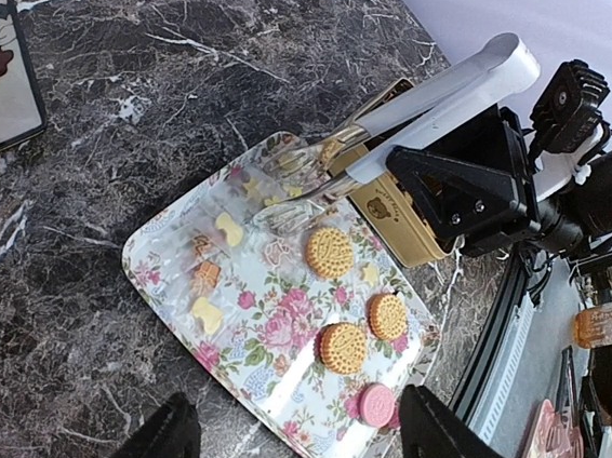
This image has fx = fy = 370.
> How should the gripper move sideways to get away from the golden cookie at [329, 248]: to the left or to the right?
Left
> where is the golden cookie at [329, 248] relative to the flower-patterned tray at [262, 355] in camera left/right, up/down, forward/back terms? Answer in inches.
Right: 2.3 in / up: 3.2 in / forward: 2.3 in
